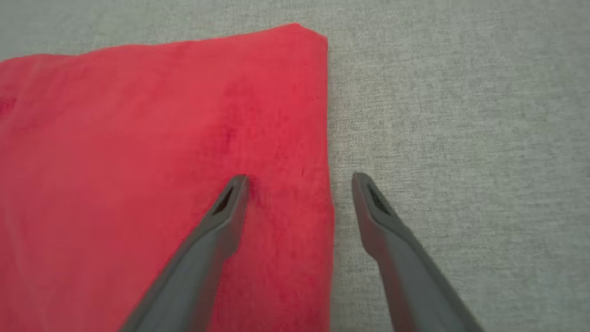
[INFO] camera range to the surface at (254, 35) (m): 0.14
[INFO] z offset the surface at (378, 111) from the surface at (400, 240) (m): 0.05
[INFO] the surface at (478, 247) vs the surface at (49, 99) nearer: surface at (478, 247)
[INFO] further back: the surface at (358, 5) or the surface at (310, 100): surface at (358, 5)
